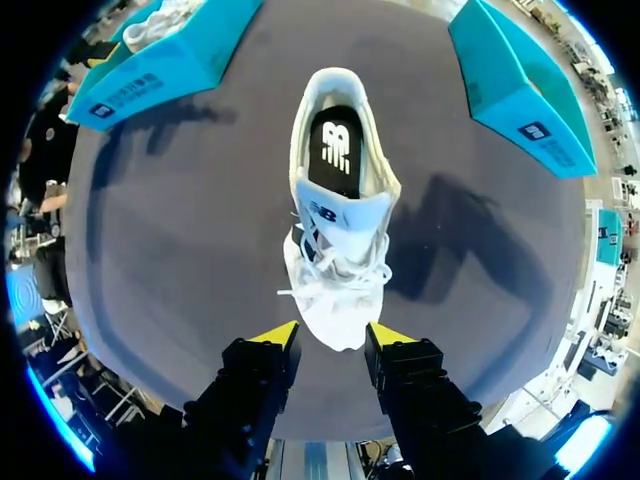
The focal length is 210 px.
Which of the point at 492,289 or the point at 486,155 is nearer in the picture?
the point at 486,155

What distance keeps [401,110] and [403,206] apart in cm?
14.1

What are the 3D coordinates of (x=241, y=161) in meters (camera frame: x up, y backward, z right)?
(0.108, -0.236, -0.118)

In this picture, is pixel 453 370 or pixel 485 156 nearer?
pixel 485 156

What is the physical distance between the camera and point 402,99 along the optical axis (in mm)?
239

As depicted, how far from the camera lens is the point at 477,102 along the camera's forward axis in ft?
0.728

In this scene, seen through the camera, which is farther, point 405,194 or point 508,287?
point 508,287

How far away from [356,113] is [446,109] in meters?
0.203

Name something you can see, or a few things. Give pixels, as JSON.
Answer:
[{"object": "black insole", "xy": [337, 150]}]

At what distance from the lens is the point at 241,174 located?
0.238m

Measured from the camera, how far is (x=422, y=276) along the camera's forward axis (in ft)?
0.883

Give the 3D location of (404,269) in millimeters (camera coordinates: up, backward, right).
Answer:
(-31, -266, 93)

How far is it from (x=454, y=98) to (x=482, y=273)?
295mm

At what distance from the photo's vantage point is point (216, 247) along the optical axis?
0.805 ft

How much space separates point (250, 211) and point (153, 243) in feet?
0.589

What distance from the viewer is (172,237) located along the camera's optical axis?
9.39 inches

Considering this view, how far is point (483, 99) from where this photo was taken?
20.6 cm

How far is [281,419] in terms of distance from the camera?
0.930 ft
